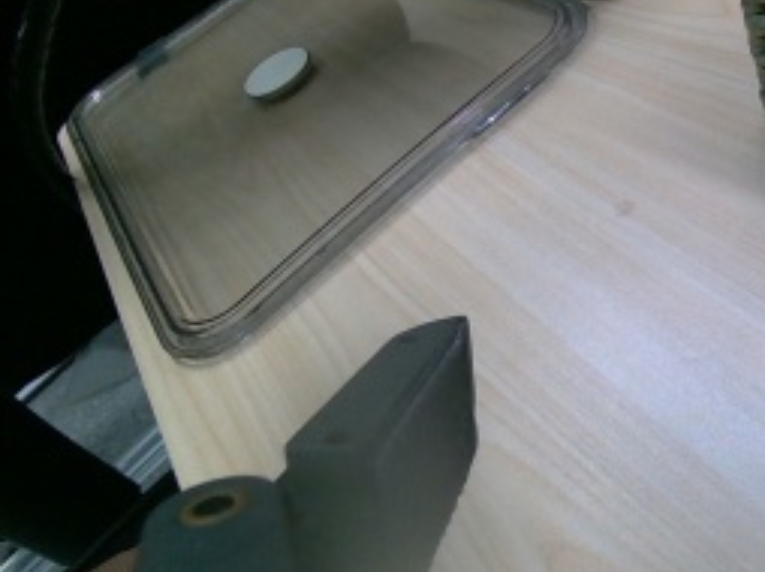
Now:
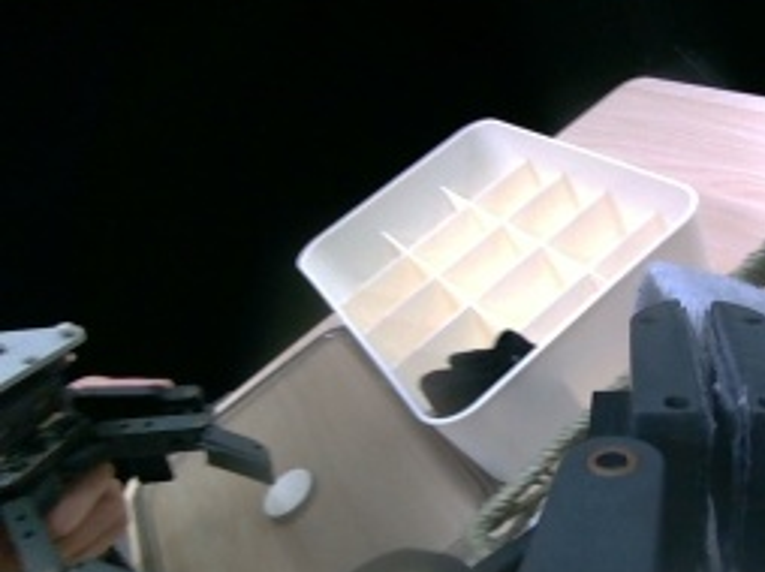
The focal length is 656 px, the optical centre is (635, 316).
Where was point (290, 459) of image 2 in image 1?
[274, 52]
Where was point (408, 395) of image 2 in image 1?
out of view
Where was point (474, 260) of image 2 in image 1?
out of view
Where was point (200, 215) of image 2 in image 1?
out of view
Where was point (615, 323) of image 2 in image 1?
out of view
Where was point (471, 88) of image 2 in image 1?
out of view
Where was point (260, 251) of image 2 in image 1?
hidden
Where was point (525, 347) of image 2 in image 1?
out of view
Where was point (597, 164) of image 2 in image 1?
out of view
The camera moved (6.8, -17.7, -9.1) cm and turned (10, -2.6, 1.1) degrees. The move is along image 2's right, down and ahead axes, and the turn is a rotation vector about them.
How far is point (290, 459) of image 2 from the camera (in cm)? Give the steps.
Same point in image 1: (274, 52)
Lens distortion: small
Without the rotation = (274, 52) rotated by (-10, 2.6, -1.1) degrees = (325, 188)
Parallax in y = 188 − 459 = -271 px
Pixels from centre = 188 − 316 = -128 px
Depth = (focal length × move down − pixels from centre × move ahead) ÷ parallax = (656 × (-17.7) − (-128) × (-9.1)) ÷ (-271) = (-11611.2 − 1164.8) ÷ (-271) = -12776 ÷ (-271) = 47.1 cm
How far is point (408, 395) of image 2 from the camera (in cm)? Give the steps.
Same point in image 1: out of view, so can't triangulate
Depth by eye ≈ 34.4 cm
